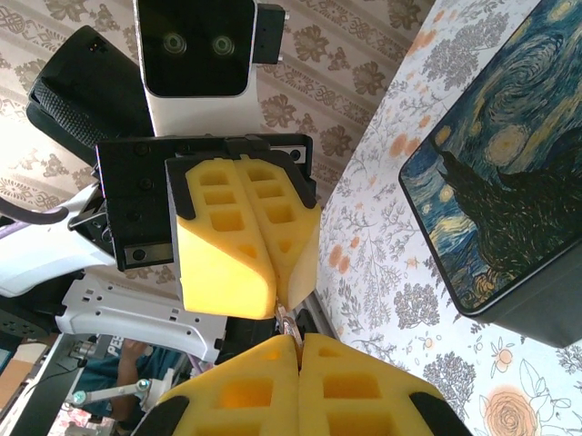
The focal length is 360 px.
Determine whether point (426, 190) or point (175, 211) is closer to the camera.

point (175, 211)

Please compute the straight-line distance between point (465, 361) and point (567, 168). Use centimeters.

roughly 18.6 centimetres

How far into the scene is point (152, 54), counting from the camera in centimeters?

roughly 12.8 centimetres

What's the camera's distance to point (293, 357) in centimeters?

roughly 7.7 centimetres

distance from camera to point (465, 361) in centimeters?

roughly 30.2 centimetres

